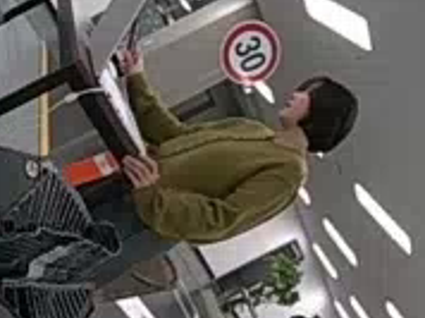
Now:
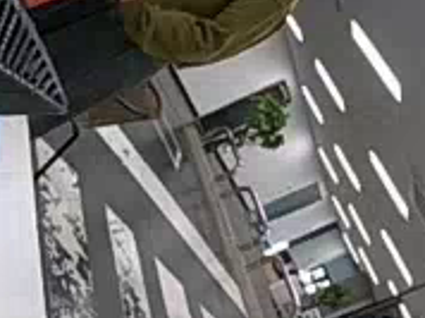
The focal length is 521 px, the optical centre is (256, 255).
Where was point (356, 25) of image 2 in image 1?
[360, 187]
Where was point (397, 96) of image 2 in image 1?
[407, 250]
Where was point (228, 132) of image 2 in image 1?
[243, 292]
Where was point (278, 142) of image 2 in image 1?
[293, 298]
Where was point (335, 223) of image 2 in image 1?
out of view
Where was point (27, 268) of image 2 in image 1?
out of view
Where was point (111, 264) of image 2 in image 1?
out of view
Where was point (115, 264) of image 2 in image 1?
out of view
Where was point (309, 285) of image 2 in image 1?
out of view
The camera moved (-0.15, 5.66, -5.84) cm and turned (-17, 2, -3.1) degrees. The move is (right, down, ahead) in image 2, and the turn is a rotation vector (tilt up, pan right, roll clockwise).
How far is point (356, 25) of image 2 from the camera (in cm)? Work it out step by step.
Same point in image 1: (360, 187)
Lens distortion: small
With the camera's turn undone = (360, 187) rotated by (17, -2, 3.1) degrees = (357, 25)
Shift in x = 357 − 356 = 1 px, too small to triangulate
Depth ≈ 590.3 cm
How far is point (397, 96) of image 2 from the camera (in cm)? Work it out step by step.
Same point in image 1: (407, 250)
Lens distortion: small
With the camera's turn undone = (407, 250) rotated by (17, -2, 3.1) degrees = (398, 99)
Shift in y = 99 − 96 = 3 px, too small to triangulate
Depth ≈ 565.3 cm
